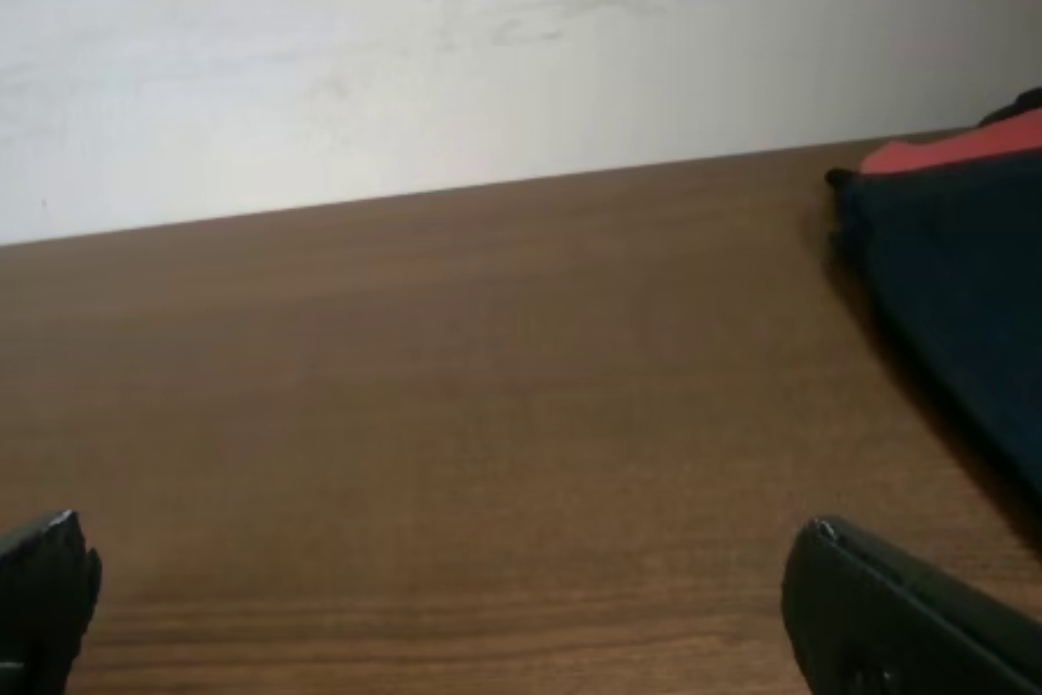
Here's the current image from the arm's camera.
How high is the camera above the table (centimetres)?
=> 25.0 cm
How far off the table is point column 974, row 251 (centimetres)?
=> 3.0 cm
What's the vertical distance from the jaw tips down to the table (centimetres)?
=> 17.3 cm
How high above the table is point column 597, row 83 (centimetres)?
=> 7.2 cm
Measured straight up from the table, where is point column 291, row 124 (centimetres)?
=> 7.1 cm
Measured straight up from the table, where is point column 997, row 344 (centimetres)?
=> 2.4 cm
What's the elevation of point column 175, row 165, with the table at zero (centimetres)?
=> 5.1 cm
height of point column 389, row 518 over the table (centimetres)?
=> 0.0 cm
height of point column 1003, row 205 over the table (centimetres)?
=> 3.5 cm
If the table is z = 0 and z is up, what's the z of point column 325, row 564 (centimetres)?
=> 0.0 cm
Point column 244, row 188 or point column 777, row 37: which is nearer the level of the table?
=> Point column 244, row 188
